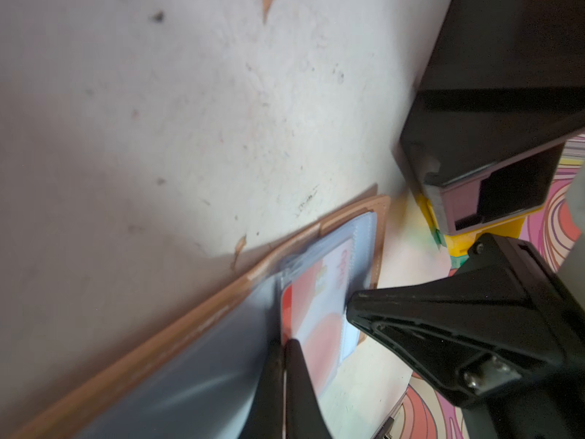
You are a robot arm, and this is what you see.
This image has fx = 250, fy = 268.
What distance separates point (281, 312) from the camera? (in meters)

0.089m

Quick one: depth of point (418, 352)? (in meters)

0.139m

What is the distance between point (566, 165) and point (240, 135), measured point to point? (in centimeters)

97.1cm

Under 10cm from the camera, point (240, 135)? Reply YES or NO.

YES

